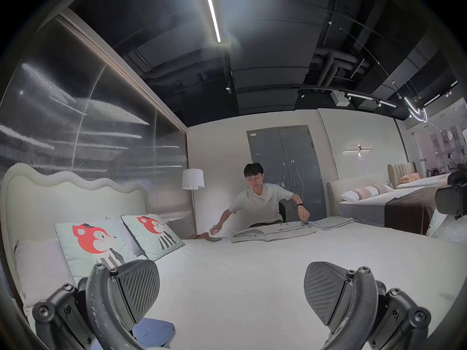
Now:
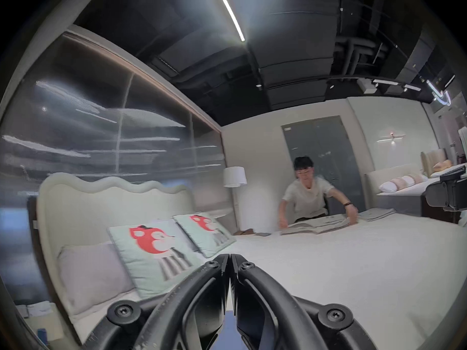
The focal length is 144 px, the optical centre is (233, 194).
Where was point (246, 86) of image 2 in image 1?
[218, 89]
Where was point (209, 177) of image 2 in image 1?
[167, 177]
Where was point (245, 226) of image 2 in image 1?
[201, 230]
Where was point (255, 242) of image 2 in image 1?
[201, 248]
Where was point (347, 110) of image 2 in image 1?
[316, 120]
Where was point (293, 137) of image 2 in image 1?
[257, 143]
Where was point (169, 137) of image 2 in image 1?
[131, 134]
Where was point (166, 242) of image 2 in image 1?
[106, 243]
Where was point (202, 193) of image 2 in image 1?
[159, 194]
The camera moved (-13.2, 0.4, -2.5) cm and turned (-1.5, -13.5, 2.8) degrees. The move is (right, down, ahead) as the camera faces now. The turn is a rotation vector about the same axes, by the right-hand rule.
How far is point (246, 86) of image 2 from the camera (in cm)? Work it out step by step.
In image 1: (218, 89)
Lens distortion: too large to triangulate
Estimated depth ≈ 289.9 cm
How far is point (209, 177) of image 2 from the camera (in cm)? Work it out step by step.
In image 1: (167, 177)
Lens distortion: small
Without the rotation = (167, 177) rotated by (1.5, 13.5, -2.8) degrees = (204, 177)
Shift in x = 204 - 209 = -5 px, too small to triangulate
Estimated depth ≈ 235.4 cm
